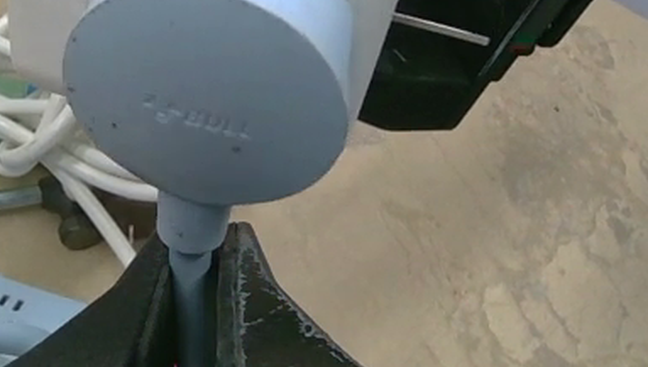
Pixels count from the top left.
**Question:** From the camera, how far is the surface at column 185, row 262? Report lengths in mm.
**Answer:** 120 mm.

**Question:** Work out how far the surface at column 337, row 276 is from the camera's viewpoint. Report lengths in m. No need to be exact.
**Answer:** 0.38 m.

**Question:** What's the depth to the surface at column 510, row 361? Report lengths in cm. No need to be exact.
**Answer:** 38 cm.

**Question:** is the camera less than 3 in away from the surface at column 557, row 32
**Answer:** No.

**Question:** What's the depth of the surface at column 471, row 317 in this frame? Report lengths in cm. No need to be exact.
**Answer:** 39 cm.

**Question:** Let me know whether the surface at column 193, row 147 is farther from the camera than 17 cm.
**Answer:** No.

